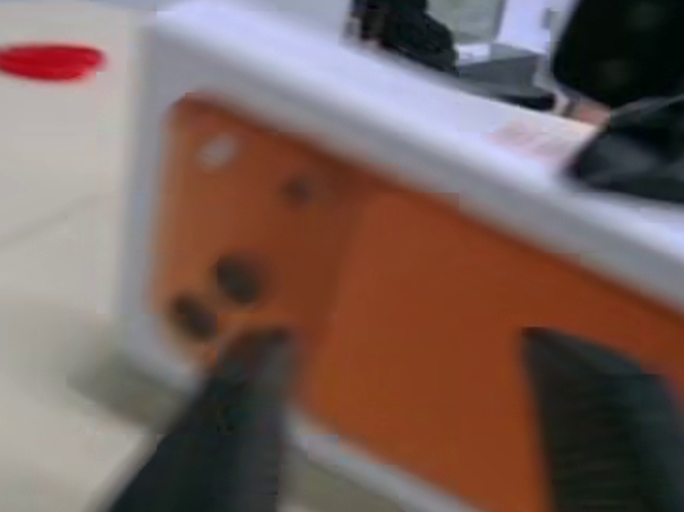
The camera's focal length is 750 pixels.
### How far is the point at <573, 212> from where the picture was taken (centimetres)? Just the number.
15

### Would you say the point at <293, 91> lies more than 24 centimetres from where the camera is?
Nope.

### The point at <206, 148> and the point at <452, 169>: which one is nearer to the camera?
point at <452, 169>

### Give the depth of the point at <310, 129> relative to the camera. In centimetres, please. Just the number.
18

